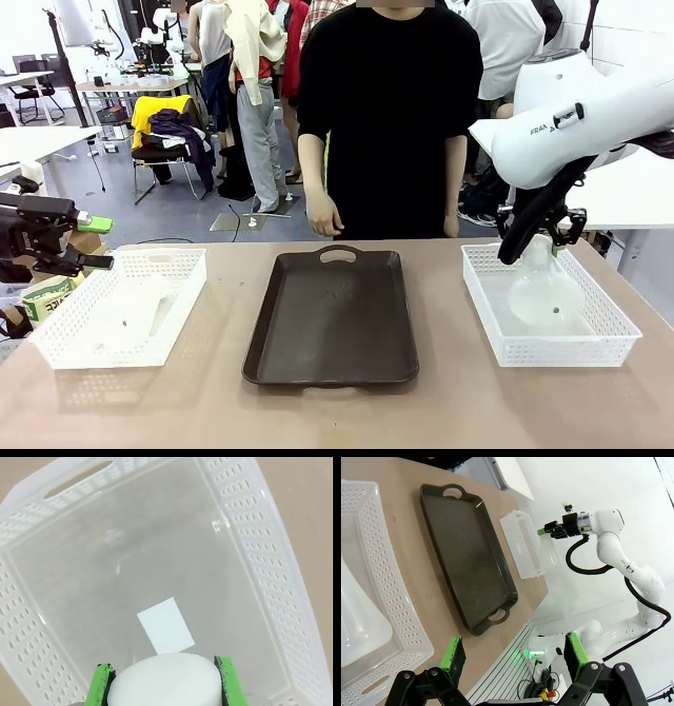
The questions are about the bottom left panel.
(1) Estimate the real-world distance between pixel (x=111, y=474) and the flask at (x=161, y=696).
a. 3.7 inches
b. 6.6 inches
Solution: b
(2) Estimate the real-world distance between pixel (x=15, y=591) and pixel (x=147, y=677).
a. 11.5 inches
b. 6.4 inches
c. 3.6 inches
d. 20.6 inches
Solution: b
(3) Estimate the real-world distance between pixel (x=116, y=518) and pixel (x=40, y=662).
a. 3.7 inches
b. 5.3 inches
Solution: b
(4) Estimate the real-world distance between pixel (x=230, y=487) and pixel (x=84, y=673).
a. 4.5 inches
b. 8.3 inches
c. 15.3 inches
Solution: b
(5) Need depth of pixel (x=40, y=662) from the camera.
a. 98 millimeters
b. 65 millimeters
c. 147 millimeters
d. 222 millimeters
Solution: d
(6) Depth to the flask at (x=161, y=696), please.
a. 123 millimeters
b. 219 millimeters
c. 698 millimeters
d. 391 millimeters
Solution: a
